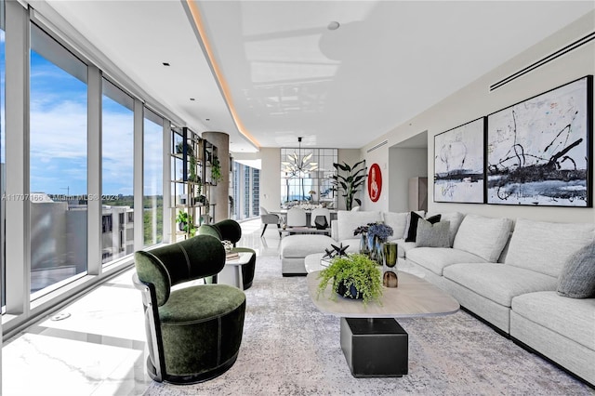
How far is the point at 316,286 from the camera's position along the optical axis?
7.69 feet

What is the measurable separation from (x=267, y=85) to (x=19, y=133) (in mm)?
2995

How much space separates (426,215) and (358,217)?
1.12m

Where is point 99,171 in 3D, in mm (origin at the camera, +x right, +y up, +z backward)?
(-2469, 331, -3861)

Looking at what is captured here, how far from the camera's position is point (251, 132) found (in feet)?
26.3

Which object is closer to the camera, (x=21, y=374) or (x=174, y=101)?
(x=21, y=374)

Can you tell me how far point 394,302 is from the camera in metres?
2.07

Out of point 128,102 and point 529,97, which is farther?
point 128,102

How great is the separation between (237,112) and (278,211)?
4.58 m

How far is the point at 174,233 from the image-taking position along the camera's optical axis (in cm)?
627

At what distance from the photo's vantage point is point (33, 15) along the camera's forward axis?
2.78 metres

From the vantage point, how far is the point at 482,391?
1.88 m

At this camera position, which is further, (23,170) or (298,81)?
(298,81)

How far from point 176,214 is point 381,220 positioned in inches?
162

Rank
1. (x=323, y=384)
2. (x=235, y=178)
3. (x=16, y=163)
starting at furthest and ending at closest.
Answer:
(x=235, y=178), (x=16, y=163), (x=323, y=384)

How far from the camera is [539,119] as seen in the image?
127 inches

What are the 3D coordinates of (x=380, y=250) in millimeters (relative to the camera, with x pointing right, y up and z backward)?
(712, -450, -2645)

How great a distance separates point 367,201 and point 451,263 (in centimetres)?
631

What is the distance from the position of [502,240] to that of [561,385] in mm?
1707

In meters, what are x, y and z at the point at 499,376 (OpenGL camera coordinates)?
(1.32, -1.17, -2.02)

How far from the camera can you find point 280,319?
9.50ft

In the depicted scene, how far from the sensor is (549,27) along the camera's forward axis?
303cm

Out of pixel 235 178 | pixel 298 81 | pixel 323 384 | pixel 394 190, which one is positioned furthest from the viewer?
pixel 235 178
